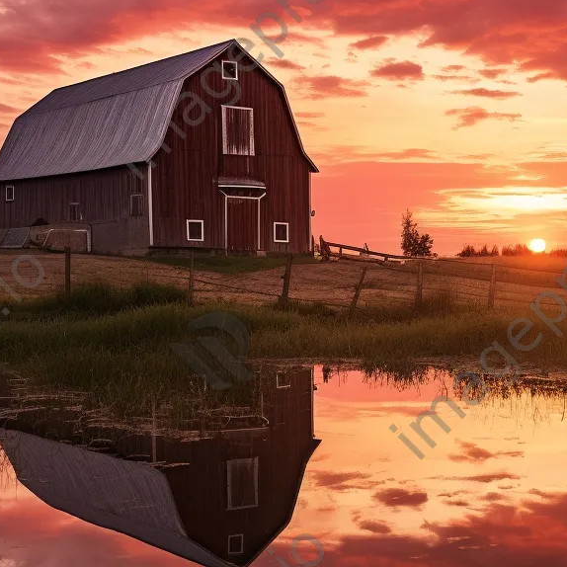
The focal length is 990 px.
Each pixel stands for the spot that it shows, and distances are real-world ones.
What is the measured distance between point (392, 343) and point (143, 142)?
2102 cm

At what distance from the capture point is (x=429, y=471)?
8792 mm

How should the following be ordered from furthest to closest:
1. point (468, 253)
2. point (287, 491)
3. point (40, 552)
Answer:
point (468, 253) > point (287, 491) > point (40, 552)

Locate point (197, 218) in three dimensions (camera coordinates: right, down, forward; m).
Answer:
(-3.32, -2.49, 38.32)

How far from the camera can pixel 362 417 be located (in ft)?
38.6

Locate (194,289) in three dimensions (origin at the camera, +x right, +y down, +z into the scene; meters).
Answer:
(-2.40, 0.17, 26.82)

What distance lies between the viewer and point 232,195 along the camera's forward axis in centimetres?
3927

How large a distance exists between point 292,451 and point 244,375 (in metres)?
5.64

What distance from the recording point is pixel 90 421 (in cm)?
1119

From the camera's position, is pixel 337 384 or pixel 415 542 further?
pixel 337 384

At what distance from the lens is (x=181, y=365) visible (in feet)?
49.7

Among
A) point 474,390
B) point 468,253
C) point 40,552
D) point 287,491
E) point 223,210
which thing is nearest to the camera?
point 40,552

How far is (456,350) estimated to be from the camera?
1862 cm

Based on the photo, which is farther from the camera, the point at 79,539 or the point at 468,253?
the point at 468,253

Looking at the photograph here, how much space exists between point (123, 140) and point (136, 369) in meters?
25.1

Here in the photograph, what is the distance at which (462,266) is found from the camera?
40.5m

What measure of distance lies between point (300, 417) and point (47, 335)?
820 cm

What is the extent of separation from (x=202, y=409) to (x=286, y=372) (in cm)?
411

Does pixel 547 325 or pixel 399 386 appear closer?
pixel 399 386

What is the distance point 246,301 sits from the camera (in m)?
26.5

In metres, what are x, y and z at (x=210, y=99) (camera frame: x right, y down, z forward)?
(-2.82, -7.19, 38.80)

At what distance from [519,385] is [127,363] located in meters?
5.93

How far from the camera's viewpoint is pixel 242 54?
3943 cm
